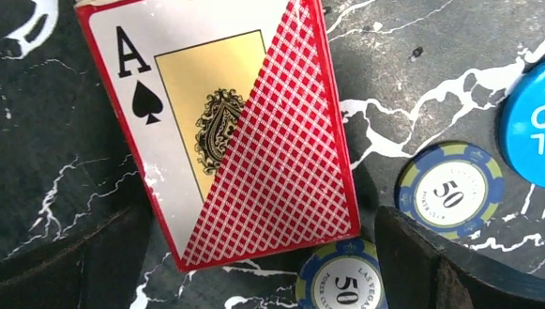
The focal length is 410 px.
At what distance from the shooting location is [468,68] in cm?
13.8

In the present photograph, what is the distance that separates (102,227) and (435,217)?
0.117 m

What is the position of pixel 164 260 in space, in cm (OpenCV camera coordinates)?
(-4.3, 4.3, 16.2)

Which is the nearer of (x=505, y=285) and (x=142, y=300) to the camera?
(x=505, y=285)

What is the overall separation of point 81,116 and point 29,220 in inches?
1.91

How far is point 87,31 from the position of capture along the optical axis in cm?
11.2

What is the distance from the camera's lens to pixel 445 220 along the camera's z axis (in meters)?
0.154

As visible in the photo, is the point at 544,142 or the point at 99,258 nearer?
the point at 99,258

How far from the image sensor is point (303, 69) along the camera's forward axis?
0.117 metres

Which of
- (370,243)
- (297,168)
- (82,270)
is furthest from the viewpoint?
(370,243)

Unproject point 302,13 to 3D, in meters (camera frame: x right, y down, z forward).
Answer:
(0.008, -0.038, 0.112)

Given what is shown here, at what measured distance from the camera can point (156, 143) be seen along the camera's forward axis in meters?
0.124

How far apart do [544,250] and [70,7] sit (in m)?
0.198

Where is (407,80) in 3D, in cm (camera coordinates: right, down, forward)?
(4.6, -2.5, 13.9)

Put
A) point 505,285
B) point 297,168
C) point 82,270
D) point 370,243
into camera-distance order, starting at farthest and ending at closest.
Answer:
1. point 370,243
2. point 297,168
3. point 82,270
4. point 505,285

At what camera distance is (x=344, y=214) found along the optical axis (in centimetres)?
13.3

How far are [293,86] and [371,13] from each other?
0.039 m

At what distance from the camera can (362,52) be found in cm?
13.6

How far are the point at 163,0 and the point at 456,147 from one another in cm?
10.8

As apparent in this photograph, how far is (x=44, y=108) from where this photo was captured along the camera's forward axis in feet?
0.463

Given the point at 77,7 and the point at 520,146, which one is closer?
the point at 77,7

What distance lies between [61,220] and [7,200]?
0.020m

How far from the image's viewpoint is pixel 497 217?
0.157 meters
